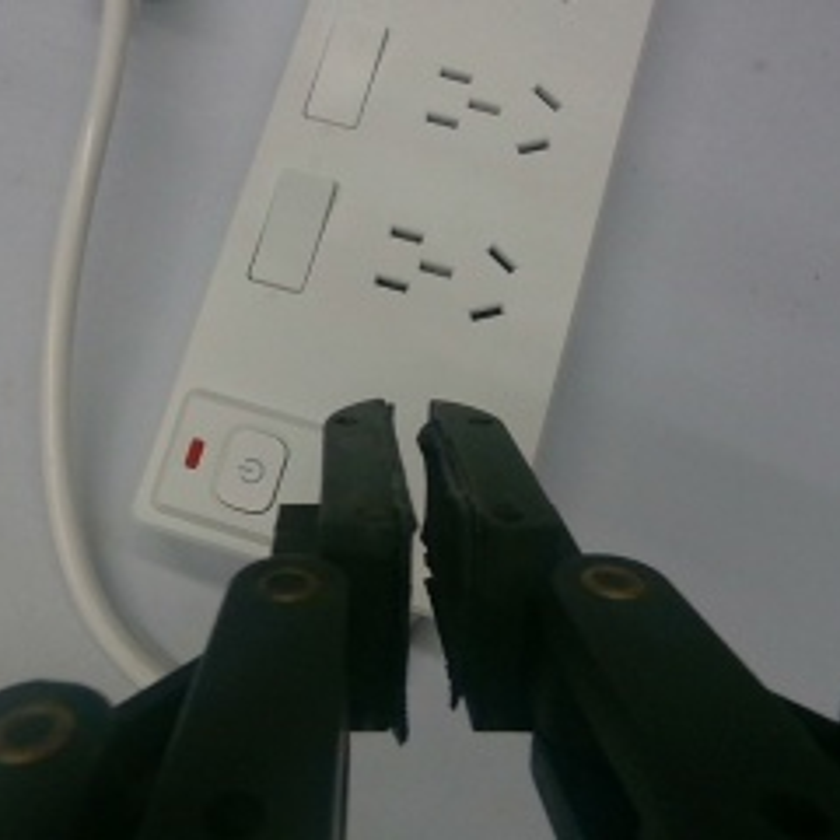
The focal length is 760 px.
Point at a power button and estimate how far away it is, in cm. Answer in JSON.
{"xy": [253, 463], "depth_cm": 17.0}
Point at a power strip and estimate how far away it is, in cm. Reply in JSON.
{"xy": [407, 253], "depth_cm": 17.8}
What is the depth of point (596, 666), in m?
0.06
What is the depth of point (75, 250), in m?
0.18
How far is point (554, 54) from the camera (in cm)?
18.6
